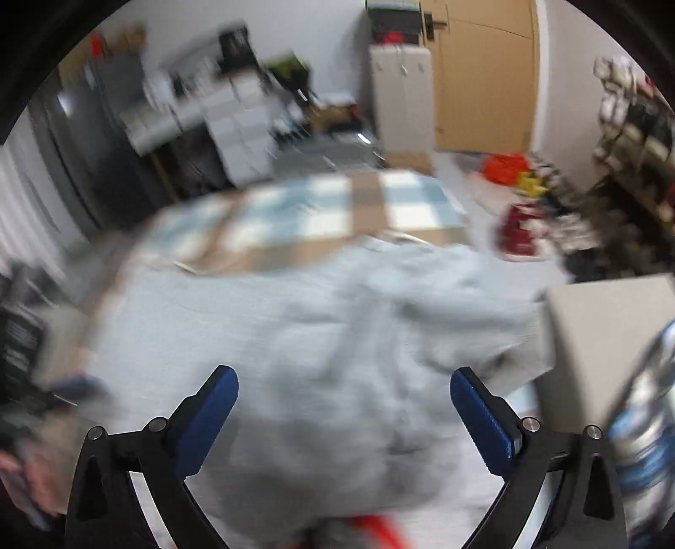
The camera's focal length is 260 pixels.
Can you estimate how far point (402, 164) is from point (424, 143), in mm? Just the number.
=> 157
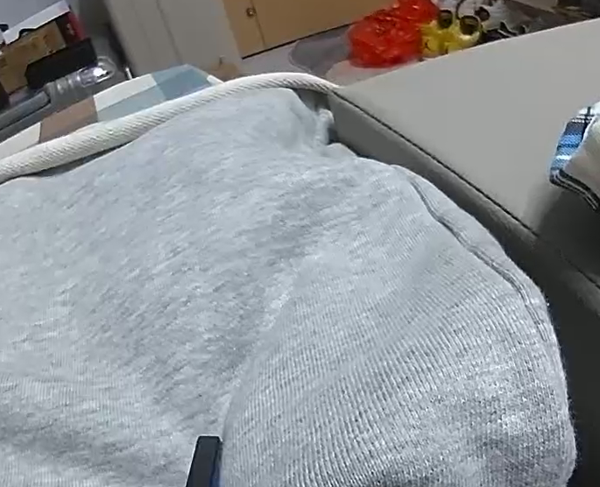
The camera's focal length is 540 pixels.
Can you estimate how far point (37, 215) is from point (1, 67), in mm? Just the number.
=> 1119
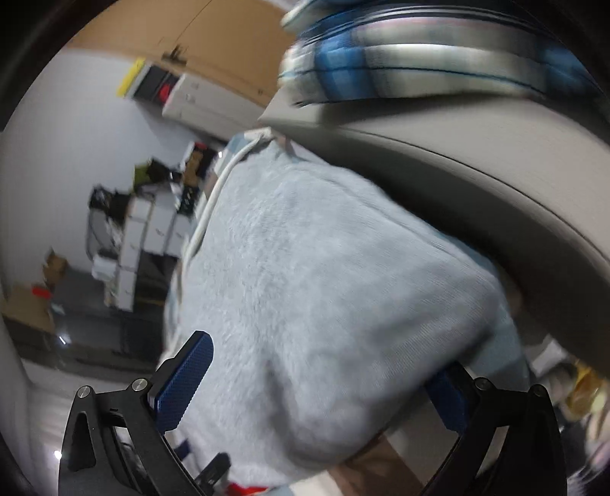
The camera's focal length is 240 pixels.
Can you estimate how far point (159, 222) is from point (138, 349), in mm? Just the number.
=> 1281
